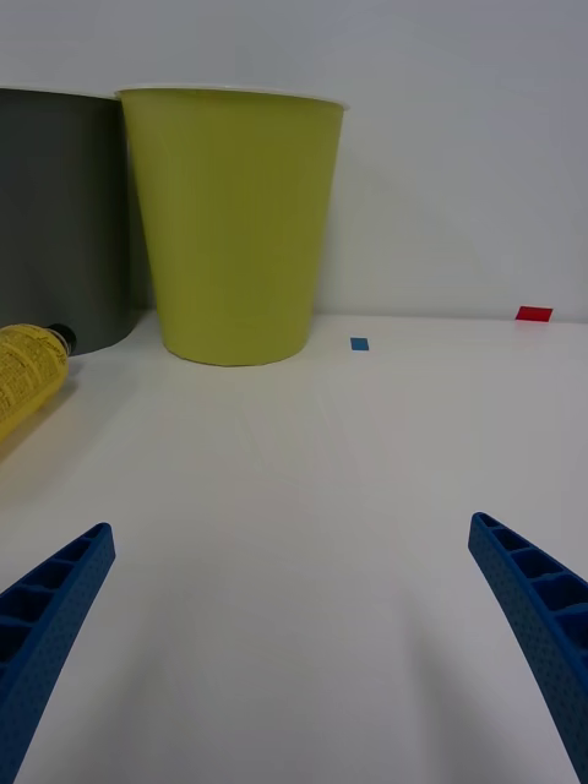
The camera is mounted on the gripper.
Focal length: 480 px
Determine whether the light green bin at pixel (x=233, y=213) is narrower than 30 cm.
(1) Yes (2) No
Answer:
1
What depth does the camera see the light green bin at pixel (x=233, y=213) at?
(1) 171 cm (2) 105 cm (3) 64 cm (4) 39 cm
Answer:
4
